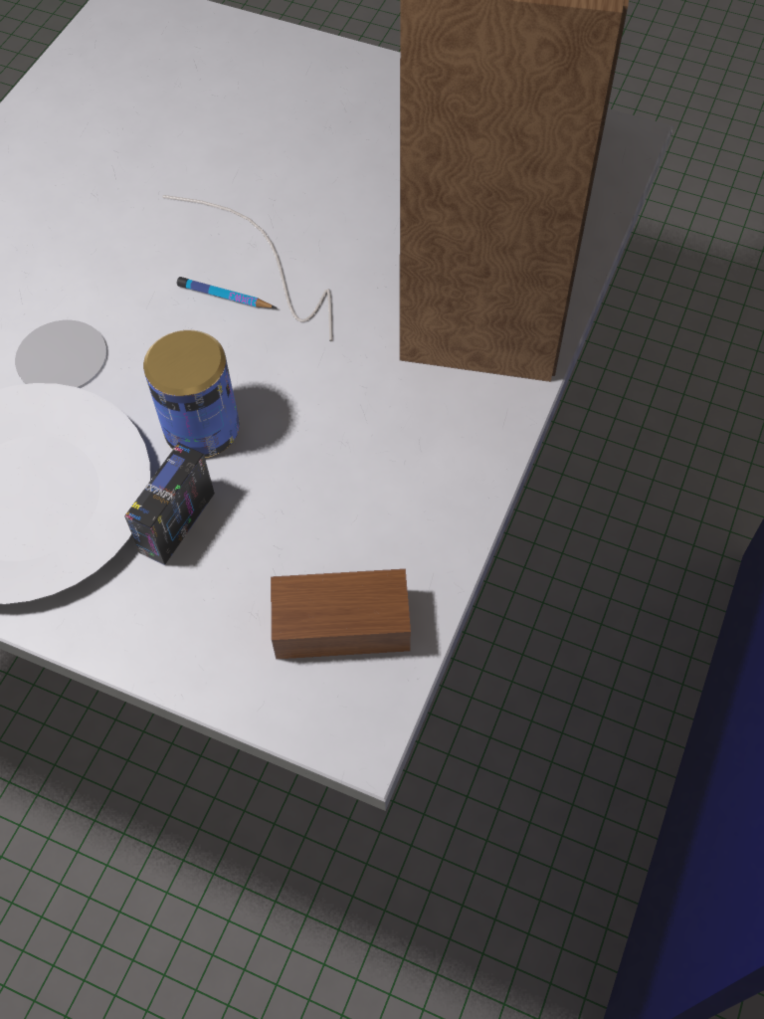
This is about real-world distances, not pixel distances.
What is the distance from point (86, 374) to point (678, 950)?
865mm

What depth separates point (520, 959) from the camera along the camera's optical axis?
166.7 cm

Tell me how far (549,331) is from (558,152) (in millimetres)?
215

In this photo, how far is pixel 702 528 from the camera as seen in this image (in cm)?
202.9

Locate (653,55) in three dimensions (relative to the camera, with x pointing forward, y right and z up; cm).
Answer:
(267.5, 63.8, 106.8)

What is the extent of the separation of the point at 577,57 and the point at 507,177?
12.6 cm

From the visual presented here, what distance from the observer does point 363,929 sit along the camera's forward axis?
5.546ft

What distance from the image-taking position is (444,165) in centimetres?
92.1

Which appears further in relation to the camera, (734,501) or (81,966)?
(734,501)

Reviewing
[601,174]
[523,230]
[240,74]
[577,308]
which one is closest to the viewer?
[523,230]

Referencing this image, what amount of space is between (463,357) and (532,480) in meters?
0.980

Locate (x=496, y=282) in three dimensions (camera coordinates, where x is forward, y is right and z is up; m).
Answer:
(1.027, 0.104, 0.205)

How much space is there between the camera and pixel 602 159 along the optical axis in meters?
1.294

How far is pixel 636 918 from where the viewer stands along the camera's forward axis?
1663 mm

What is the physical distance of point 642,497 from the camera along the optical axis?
2064 millimetres

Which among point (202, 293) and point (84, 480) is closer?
point (84, 480)

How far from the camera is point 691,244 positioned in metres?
2.372
